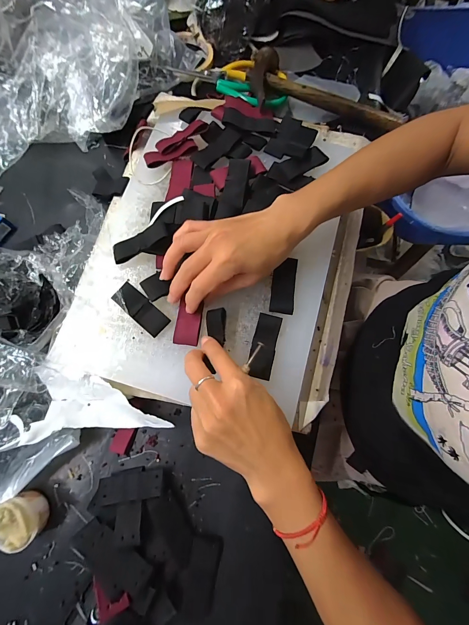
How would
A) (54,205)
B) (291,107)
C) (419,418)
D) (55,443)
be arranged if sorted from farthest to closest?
(291,107), (54,205), (55,443), (419,418)

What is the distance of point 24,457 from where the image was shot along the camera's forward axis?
300 mm

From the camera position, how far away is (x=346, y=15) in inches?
18.35

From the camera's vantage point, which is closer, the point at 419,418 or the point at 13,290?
the point at 419,418

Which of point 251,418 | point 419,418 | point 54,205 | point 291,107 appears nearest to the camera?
point 251,418

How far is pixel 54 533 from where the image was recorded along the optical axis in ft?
0.982

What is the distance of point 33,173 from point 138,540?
47.6 cm

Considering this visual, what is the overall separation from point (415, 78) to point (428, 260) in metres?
0.834

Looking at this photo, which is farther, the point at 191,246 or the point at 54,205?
the point at 54,205

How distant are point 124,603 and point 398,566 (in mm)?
1054

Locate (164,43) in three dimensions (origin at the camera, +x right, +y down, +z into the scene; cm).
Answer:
(-10.3, -40.0, 42.8)

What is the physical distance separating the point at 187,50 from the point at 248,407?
1.681 feet

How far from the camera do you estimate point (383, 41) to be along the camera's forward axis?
476 millimetres

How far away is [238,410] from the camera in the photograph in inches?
8.88

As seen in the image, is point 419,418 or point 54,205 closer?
point 419,418

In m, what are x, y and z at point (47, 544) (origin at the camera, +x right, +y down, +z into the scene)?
(-0.192, 0.237, 0.296)

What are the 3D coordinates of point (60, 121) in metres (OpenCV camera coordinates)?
(-0.244, -0.268, 0.405)

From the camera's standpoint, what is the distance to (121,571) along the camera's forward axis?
0.263 m

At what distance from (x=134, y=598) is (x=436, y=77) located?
3.162ft

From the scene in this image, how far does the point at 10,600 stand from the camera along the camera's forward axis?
0.281 m

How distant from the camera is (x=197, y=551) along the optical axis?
0.937 ft

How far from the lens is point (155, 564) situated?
0.913ft

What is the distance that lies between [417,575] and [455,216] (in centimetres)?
107.7
